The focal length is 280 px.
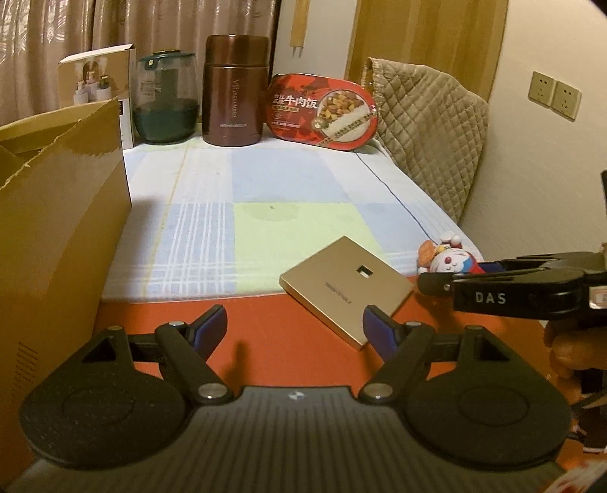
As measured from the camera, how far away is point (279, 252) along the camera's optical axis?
0.871 ft

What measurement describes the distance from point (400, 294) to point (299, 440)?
206mm

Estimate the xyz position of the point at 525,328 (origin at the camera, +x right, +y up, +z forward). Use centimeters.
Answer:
(23.4, -9.1, 21.0)

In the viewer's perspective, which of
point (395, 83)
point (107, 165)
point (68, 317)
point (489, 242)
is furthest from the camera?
point (489, 242)

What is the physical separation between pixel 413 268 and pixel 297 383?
0.17 meters

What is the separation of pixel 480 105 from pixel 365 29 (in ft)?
1.27

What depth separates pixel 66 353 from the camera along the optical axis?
117mm

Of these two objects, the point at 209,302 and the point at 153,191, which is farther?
the point at 153,191

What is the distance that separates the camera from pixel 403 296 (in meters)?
0.23

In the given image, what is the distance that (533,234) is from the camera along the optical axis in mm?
589

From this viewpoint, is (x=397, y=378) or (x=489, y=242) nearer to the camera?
(x=397, y=378)

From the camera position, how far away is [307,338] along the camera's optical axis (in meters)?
0.20

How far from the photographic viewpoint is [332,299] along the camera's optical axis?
217mm

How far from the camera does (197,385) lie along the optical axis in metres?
0.06

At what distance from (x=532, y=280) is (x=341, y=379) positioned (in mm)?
135

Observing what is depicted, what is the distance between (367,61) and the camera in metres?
0.51

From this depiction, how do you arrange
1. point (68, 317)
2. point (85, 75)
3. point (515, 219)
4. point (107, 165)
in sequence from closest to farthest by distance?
point (68, 317) → point (107, 165) → point (85, 75) → point (515, 219)

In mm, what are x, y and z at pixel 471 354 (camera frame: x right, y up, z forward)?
(53, -35, 69)

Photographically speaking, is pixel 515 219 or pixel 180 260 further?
pixel 515 219

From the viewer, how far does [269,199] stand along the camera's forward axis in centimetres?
33.7

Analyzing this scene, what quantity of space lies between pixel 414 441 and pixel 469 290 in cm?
13.7

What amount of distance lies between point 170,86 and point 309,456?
502 mm

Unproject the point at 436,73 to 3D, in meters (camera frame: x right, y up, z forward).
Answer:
(0.337, 0.402, 0.535)
